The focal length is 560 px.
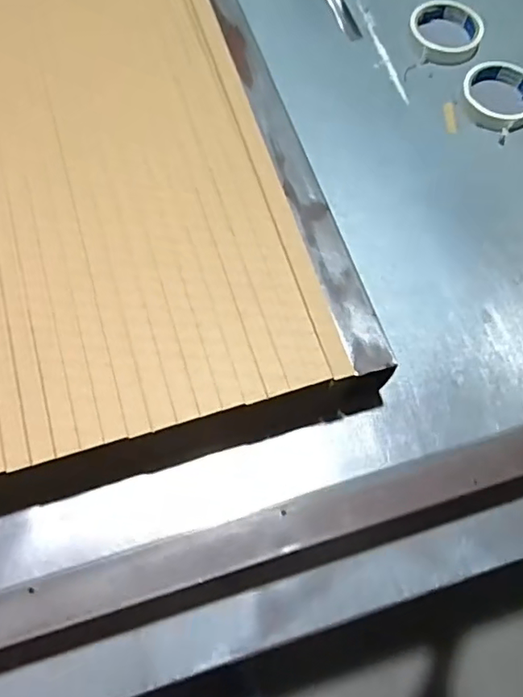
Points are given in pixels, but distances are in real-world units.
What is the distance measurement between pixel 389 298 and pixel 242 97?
0.840ft

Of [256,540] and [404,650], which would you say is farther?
[404,650]

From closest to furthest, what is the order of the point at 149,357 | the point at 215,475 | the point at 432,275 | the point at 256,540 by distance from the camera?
1. the point at 256,540
2. the point at 149,357
3. the point at 215,475
4. the point at 432,275

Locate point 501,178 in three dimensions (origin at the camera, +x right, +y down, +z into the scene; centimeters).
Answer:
(27.3, -19.3, 64.0)

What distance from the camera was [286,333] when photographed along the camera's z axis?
1.555 ft

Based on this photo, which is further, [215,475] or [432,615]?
[432,615]

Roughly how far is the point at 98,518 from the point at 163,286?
215mm

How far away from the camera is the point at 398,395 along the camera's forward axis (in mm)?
545

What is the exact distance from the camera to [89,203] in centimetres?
51.4

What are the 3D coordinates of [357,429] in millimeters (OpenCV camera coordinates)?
(91, 77, 532)

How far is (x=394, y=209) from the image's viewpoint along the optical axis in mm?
618

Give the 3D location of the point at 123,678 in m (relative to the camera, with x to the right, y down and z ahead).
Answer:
(-0.110, 0.263, 0.445)

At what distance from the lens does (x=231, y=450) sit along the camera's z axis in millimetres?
524

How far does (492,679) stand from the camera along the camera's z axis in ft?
4.116

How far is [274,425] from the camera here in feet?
1.737

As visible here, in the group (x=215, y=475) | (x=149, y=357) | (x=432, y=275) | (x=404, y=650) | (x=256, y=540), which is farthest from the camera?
(x=404, y=650)

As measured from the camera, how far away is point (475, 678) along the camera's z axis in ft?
4.193

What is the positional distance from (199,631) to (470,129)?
60.8 cm

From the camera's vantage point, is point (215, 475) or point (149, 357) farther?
point (215, 475)

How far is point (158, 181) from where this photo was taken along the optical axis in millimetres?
527

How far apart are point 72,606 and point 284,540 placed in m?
0.158

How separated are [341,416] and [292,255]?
0.527ft

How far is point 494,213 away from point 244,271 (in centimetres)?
31.4
